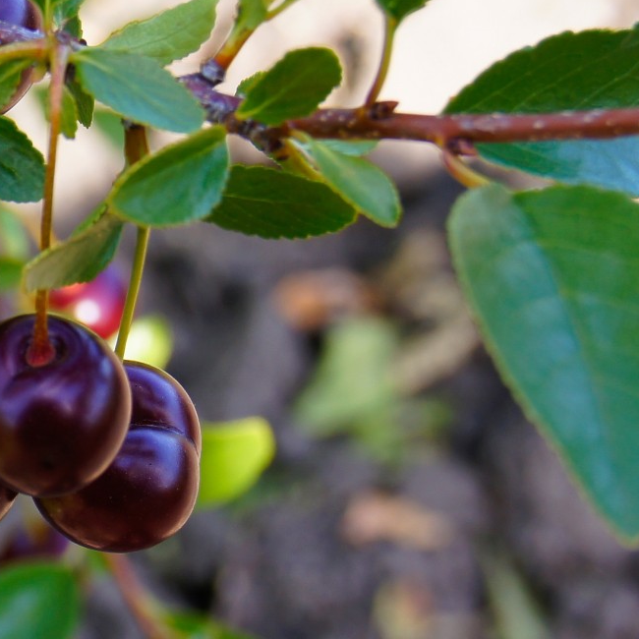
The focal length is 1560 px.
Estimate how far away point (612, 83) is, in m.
0.155
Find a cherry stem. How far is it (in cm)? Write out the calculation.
Position in the image: (47, 216)
Edge pixels: (38, 365), (57, 41)
Size in the image = sqrt((57 - 38)^2 + (365 - 41)^2) = 325 px
Actual size: about 3.1 cm
Distance = focal length * actual size / size in the image = 1560 * 3.1 / 325 = 14.9 cm
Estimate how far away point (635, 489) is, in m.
0.125
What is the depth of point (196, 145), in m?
0.144
